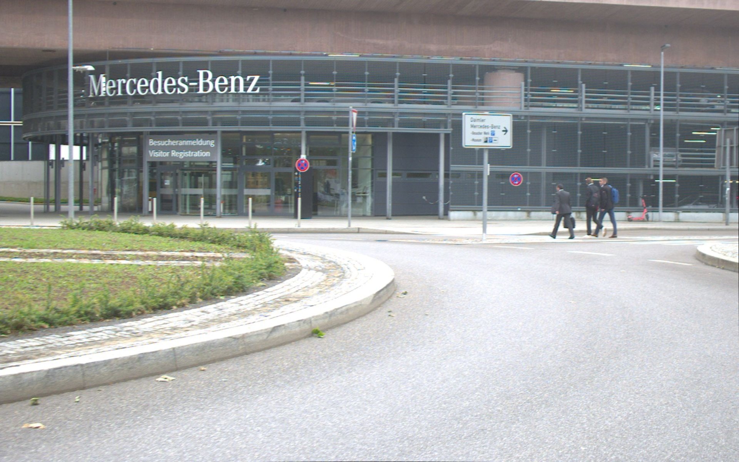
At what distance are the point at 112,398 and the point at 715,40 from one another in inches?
2489

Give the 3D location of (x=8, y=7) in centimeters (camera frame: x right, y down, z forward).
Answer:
(-1650, -999, 6070)

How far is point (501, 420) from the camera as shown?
8550mm

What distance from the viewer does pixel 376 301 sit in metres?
14.1

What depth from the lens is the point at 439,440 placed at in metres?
7.84

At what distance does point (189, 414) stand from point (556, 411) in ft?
8.10

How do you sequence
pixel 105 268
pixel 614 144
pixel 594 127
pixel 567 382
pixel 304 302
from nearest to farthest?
pixel 567 382
pixel 304 302
pixel 105 268
pixel 594 127
pixel 614 144

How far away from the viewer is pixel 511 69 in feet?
217

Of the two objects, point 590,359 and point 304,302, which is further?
point 304,302

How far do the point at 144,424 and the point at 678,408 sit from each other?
12.2 feet

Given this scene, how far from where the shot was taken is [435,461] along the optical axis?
23.9 feet

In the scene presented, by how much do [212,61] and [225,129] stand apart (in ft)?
14.1

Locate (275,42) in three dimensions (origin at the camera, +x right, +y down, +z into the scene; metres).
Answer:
(-4.40, -8.76, 63.19)

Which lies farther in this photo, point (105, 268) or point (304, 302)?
point (105, 268)

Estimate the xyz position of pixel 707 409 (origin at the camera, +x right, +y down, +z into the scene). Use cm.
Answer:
(237, 126, 918)

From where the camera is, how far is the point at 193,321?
40.4 ft

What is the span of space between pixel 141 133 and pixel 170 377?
5865 centimetres

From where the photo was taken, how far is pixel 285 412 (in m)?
8.51

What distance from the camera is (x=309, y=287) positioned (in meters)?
16.3

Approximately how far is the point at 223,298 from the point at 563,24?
54.9 m

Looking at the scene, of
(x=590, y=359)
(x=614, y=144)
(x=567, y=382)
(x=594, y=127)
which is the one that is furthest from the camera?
(x=614, y=144)

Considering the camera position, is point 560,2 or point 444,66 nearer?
point 560,2

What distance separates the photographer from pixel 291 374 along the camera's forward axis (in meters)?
10.2
